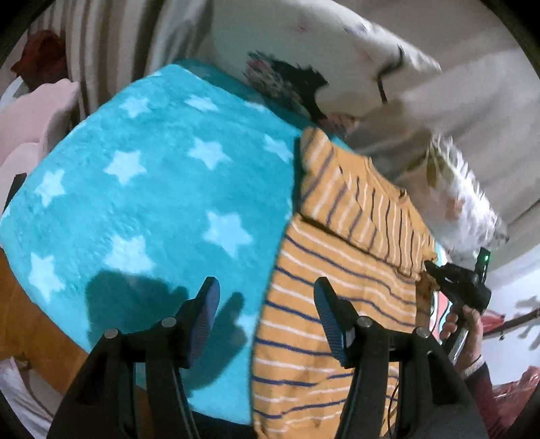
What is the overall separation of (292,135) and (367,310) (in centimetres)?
29.2

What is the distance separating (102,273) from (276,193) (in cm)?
22.4

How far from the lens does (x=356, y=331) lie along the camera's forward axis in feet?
0.233

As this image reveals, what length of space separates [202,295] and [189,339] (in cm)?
3.0

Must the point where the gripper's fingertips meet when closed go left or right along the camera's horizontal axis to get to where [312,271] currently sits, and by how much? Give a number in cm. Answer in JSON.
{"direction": "right", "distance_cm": 5.6}

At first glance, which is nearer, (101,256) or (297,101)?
(101,256)

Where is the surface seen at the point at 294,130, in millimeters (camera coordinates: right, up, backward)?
(48, 170, -324)

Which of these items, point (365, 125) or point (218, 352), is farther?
point (365, 125)

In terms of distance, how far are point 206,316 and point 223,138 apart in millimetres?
239

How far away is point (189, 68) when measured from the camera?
11.49 inches

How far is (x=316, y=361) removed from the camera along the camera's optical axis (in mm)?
197

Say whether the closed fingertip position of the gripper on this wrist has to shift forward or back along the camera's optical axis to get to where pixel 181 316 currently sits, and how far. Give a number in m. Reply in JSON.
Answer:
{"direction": "back", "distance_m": 0.051}

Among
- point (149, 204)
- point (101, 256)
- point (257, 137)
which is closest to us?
point (101, 256)

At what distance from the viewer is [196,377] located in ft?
0.509

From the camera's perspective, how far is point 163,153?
22.0 centimetres

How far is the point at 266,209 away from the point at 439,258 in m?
0.526

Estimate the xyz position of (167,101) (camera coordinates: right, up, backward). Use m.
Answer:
(-0.148, 0.195, -0.243)

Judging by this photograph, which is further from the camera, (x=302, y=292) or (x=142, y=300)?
(x=302, y=292)

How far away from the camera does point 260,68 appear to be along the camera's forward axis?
0.886 feet

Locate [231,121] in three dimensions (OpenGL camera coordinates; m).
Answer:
(-0.051, 0.163, -0.278)

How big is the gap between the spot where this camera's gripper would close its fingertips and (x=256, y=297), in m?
0.088

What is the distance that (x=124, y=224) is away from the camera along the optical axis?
0.177 meters

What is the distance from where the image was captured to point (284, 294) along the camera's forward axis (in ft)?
0.704

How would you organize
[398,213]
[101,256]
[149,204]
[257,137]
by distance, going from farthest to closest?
[398,213], [257,137], [149,204], [101,256]

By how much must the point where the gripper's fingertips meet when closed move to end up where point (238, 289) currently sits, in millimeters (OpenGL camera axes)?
(-28, -25, -75)

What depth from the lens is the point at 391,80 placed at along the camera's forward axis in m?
0.202

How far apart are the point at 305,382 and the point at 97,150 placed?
36.8 cm
